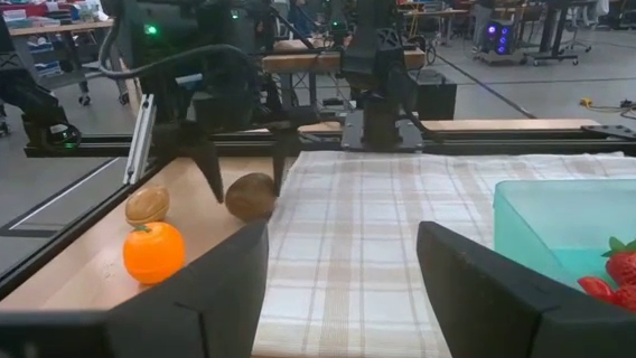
1. The cloth at (404, 251) is how far from the camera? Tell me briefly.
About 0.351 m.
2. The surface at (264, 116) is how far from the camera? Tell me briefly.
About 0.379 m.
3. The surface at (591, 103) is how far from the camera? Tell me briefly.
About 3.442 m.
4. The surface at (348, 125) is how far from the camera? Tell me briefly.
About 0.631 m.
5. The surface at (216, 36) is how far from the camera? Tell me briefly.
About 0.362 m.
6. The surface at (276, 280) is how far from the camera? Tell me briefly.
About 0.320 m.
7. Estimate the distance that separates the cloth at (404, 251) and the surface at (348, 125). Tell me briefly.
Approximately 0.325 m.
8. Depth order question: does the surface at (278, 303) come after the surface at (559, 177) going away from the camera?
nope
